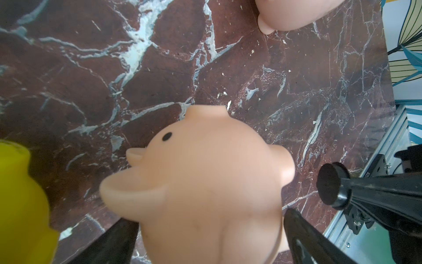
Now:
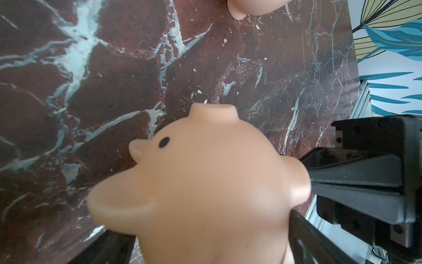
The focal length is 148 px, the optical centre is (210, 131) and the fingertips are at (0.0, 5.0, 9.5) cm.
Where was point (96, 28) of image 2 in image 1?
[151, 34]
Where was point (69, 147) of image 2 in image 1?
[118, 123]
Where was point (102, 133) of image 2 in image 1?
[143, 115]
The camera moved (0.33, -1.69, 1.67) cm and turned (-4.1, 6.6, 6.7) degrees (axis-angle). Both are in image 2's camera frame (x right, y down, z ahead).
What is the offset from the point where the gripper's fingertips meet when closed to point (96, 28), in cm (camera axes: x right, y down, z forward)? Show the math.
In image 1: (151, 34)
Lens distortion: small, but non-square pixels can throw off triangulation
Estimated depth: about 11.3 cm
Right of the camera: about -8.7 cm
Down from the camera: about -7.4 cm
From the fingertips = (right, down, depth) - fingertips = (-8.7, -7.4, 11.3) - (0.0, 5.0, 9.5) = (-8.7, -12.4, 1.8) cm
Would closing now pinch that exact spot? no
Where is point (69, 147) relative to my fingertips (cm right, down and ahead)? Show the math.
In image 1: (118, 123)
Lens distortion: small
Without the rotation = (118, 123) rotated by (4.1, -6.6, -6.7) degrees = (91, 124)
Disparity in y = 124 - 147 = -23 px
Pixels from centre = 124 - 131 = -7 px
Depth = (focal length * move down - pixels from centre * move ahead) / disparity = (148 * (-1.69) - (-7) * 1.67) / (-23) = (-250.12 - (-11.69)) / (-23) = -238.43 / (-23) = 10.4 cm
Right of the camera = (x - centre x) * depth / focal length = (69 - 210) * 10.4 / 148 = -9.9 cm
Down from the camera = (y - centre y) * depth / focal length = (147 - 131) * 10.4 / 148 = 1.1 cm
From the fingertips = (right, down, depth) - fingertips = (-9.9, 1.1, 10.4) - (0.0, 5.0, 9.5) = (-9.9, -3.9, 0.9) cm
Would closing now pinch that exact spot? no
